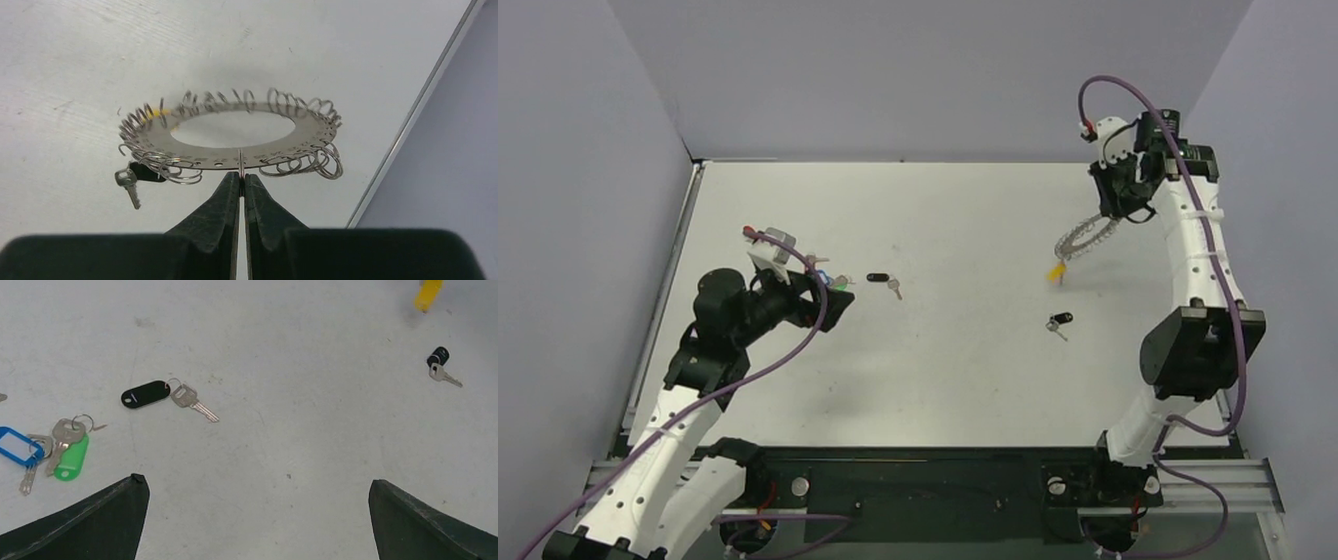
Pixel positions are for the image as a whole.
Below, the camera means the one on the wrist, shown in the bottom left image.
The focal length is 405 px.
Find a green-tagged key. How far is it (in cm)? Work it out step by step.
Position in the image: (74, 459)
Edges: (63, 480), (85, 433)
Span in the image = √((85 − 63)² + (480 − 433)²) = 52 px
Real span ≈ 4.5 cm
Depth = focal length × real span / span in the image = 405 × 4.5 / 52 = 35.0 cm
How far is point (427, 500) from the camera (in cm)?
45.1
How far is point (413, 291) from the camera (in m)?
0.598
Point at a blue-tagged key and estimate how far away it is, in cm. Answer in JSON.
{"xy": [13, 447], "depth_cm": 33.1}
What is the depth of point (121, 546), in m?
0.126
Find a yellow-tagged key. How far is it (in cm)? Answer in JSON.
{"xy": [429, 291], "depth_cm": 55.3}
